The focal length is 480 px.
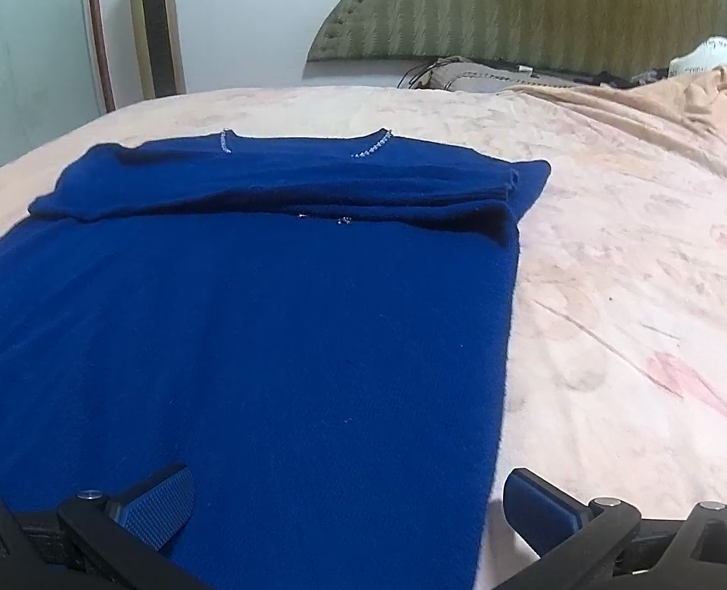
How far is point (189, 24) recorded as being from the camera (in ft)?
4.565

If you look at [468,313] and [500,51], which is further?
[500,51]

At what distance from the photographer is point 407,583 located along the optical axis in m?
0.122

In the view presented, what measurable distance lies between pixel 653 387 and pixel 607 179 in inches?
11.41

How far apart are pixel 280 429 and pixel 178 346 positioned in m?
0.075

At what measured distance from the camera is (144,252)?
29.8 cm

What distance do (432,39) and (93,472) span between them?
1577 mm

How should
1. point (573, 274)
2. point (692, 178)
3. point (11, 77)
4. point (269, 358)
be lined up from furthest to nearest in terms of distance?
point (11, 77), point (692, 178), point (573, 274), point (269, 358)

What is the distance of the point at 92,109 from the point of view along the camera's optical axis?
56.06 inches

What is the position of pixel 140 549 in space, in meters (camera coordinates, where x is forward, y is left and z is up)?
(0.066, 0.037, -0.041)

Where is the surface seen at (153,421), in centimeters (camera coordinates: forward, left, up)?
(17.5, 8.4, -4.9)

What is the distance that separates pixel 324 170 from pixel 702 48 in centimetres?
86.3

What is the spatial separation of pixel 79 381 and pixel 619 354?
255 mm

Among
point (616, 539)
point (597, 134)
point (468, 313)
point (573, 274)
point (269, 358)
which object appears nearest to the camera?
point (616, 539)

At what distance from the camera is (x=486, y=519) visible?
0.143 metres

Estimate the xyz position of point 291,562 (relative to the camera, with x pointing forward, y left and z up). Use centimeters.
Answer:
(12.9, 2.2, -8.0)

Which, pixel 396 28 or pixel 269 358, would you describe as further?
pixel 396 28

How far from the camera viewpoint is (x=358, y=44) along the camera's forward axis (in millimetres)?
1420

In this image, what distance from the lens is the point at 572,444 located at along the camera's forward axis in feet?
0.553

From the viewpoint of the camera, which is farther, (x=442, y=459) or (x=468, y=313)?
(x=468, y=313)

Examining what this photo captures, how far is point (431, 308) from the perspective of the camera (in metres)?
0.238

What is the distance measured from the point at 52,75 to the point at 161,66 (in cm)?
36.1

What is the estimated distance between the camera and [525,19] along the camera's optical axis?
1.347m
